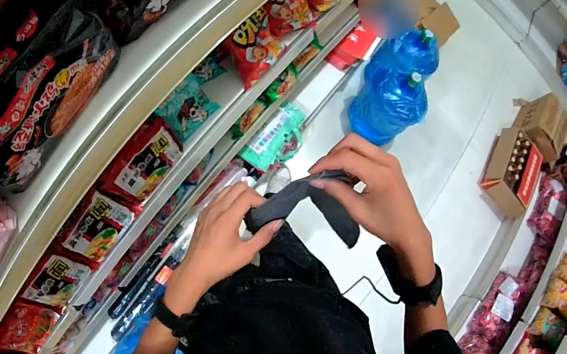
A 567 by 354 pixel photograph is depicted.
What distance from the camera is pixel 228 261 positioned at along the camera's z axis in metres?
0.370

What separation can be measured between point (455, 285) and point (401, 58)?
1112 millimetres

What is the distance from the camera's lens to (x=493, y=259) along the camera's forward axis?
4.036ft

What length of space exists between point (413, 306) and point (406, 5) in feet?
4.408

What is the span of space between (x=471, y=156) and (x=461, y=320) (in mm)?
759

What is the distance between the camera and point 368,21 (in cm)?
124.9

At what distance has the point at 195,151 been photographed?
2.201ft

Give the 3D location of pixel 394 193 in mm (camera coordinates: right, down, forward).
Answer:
(110, 14, 310)

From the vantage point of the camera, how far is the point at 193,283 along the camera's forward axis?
35.8cm

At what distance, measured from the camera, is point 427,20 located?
1.286 meters

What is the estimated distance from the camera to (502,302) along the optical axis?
1.055 metres

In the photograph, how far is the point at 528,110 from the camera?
53.54 inches

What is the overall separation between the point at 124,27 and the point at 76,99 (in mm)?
94

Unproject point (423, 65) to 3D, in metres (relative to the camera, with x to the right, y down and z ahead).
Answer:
(0.544, -0.429, 1.119)

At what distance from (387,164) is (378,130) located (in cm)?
96.7

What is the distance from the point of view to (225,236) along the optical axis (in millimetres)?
368

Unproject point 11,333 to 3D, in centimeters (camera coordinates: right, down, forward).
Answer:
(-54.6, 31.1, 43.5)
